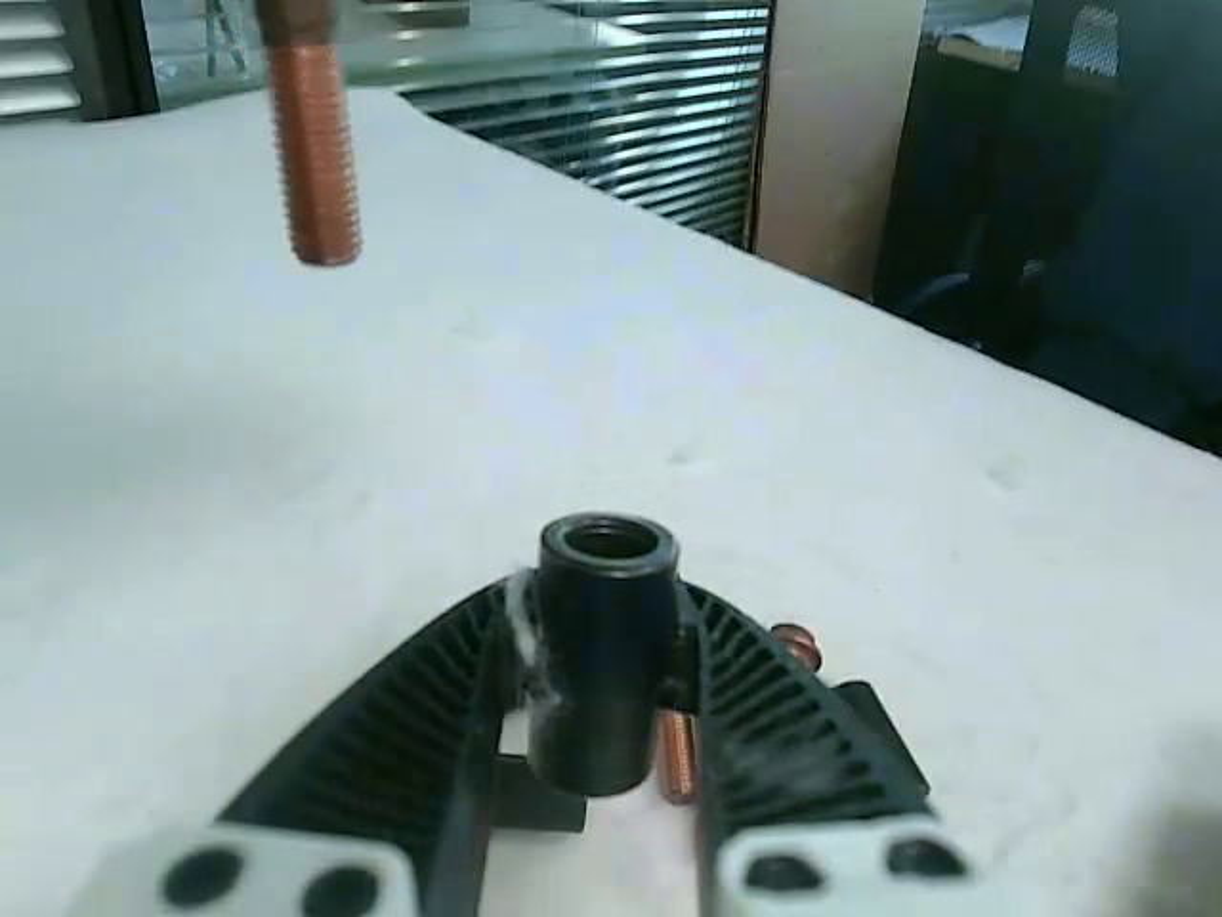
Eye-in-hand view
Prompt: longest dimension the short black cylindrical sleeve at x=610, y=642
A) 3.7 inches
B) 1.6 inches
C) 1.1 inches
D) 2.5 inches
Response: B) 1.6 inches

Prompt: Determine the physical width of the short black cylindrical sleeve at x=610, y=642.
A) 1.2 inches
B) 0.7 inches
Response: B) 0.7 inches

Prompt: Estimate how far from the lens the short black cylindrical sleeve at x=610, y=642 is.
A) 18.4 inches
B) 4.6 inches
C) 36.9 inches
D) 9.2 inches
Response: B) 4.6 inches

